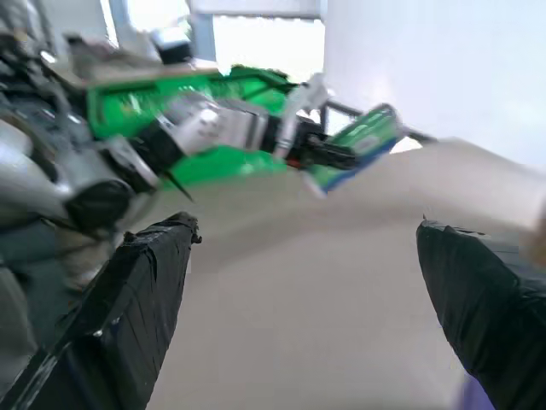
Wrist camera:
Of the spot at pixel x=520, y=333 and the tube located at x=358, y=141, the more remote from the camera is the tube located at x=358, y=141.
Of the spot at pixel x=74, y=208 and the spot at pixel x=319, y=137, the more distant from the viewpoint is the spot at pixel x=319, y=137.
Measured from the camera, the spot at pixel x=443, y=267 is 0.085 m away.
